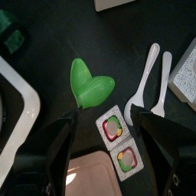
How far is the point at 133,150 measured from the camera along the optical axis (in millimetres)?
173

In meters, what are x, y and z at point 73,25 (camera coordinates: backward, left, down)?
(-0.208, 0.042, -0.095)

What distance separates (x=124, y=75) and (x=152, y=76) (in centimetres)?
4.7

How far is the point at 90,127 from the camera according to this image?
20.0 centimetres

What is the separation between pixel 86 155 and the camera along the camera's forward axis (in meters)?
0.189

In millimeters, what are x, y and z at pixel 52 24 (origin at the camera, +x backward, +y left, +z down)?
(-209, 80, -96)

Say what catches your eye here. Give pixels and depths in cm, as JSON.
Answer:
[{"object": "green leaf", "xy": [91, 85], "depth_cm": 18.9}]

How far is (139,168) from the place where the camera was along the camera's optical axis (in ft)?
0.568

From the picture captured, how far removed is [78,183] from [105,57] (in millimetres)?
163

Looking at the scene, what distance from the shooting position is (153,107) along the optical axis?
7.70 inches

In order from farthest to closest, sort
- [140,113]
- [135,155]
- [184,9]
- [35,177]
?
[184,9] > [135,155] > [140,113] > [35,177]

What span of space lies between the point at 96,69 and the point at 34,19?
0.131 m

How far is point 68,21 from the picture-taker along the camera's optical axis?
208 mm

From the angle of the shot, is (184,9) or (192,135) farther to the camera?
(184,9)

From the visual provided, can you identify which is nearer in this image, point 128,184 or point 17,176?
point 17,176

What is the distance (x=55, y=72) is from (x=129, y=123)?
0.456ft

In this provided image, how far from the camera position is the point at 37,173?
0.070 meters

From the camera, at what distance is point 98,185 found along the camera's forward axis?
196 millimetres
